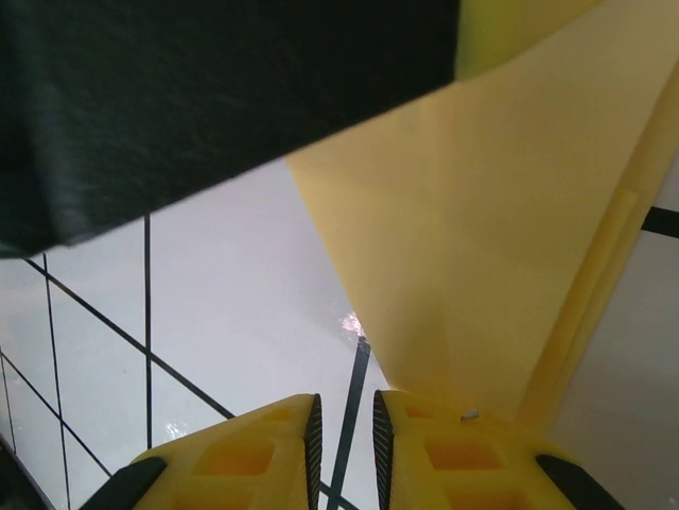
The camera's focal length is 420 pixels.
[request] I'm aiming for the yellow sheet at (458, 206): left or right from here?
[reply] right
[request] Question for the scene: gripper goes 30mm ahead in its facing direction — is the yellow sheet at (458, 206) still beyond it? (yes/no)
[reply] no
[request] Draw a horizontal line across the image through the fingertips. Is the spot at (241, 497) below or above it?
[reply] below
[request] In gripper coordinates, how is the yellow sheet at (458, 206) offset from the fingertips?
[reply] right by 23mm, up by 43mm, forward by 14mm
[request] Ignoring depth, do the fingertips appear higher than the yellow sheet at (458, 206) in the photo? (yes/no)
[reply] no
